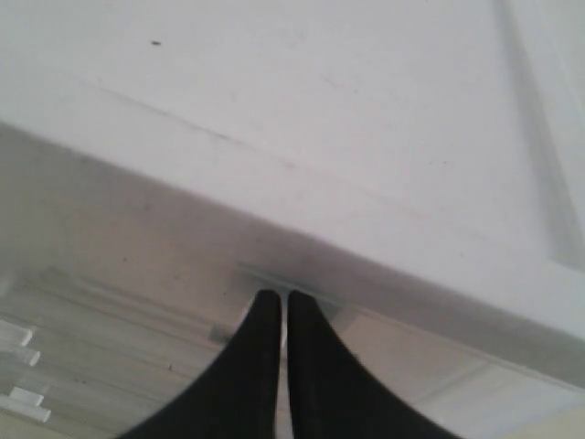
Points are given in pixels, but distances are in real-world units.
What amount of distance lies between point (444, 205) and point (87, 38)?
0.105 m

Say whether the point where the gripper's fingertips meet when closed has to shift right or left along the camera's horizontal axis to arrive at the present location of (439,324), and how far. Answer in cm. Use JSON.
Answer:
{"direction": "right", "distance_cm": 3.4}

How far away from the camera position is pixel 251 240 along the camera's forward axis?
97 mm

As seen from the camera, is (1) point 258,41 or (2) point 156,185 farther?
(1) point 258,41

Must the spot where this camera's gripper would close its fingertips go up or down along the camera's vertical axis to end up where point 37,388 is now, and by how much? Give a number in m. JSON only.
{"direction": "down", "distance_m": 0.056}

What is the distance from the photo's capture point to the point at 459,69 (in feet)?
0.537

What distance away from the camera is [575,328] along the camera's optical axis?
0.331 ft

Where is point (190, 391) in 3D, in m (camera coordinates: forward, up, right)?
(0.071, -0.030, -0.016)

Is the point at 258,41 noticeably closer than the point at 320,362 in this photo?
No

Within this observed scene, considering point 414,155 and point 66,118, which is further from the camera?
point 414,155

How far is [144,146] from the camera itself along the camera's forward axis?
0.093 metres

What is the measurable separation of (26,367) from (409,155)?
0.603 ft

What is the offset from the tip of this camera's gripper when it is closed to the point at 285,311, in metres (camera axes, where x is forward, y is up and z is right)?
(-0.008, 0.004, -0.001)

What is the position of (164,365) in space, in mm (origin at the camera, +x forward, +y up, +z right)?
(175, -64, -49)

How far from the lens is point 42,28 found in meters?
0.117

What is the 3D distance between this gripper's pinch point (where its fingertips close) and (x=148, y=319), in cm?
5.6

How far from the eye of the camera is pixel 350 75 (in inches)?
5.63

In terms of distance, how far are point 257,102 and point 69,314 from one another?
101 mm

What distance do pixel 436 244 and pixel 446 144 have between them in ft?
0.155

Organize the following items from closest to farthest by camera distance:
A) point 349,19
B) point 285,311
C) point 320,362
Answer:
point 320,362 → point 285,311 → point 349,19

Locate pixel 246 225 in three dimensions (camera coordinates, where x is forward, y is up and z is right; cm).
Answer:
(9.4, -0.5, -0.9)

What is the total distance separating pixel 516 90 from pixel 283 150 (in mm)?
104

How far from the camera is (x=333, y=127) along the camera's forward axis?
12.7cm

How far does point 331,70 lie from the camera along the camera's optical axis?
142mm

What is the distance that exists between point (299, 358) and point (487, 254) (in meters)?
0.051

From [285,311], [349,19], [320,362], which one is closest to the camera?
[320,362]

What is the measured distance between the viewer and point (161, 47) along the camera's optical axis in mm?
126
